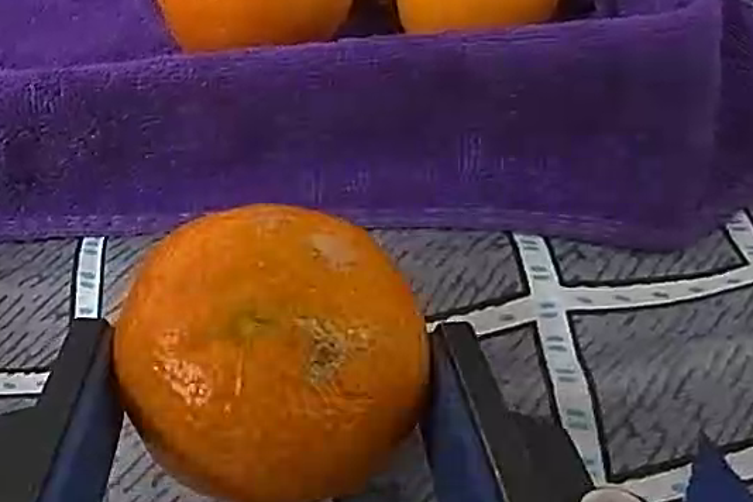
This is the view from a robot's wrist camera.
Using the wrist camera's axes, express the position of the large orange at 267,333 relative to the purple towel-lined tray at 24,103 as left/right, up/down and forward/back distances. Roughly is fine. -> right 2 inches, down 1 inch and back 2 inches
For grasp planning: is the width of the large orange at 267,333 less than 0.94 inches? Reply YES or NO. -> NO
